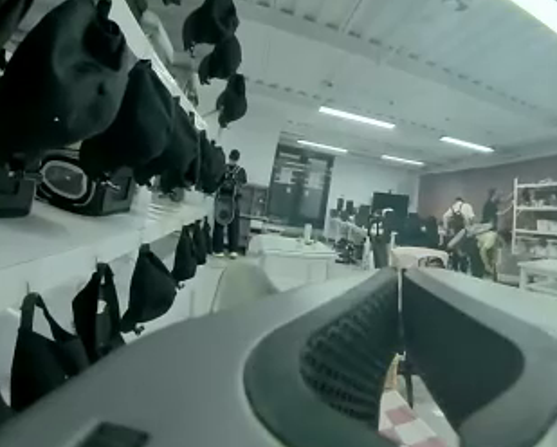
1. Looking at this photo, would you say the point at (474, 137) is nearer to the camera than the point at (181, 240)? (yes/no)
no
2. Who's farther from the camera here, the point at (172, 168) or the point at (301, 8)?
the point at (301, 8)
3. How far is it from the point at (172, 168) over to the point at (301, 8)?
2.19 m
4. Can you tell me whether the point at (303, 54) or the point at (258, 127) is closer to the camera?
the point at (303, 54)
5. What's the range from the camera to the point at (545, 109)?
2.28 m
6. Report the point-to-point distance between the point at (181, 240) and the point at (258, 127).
3.88 m
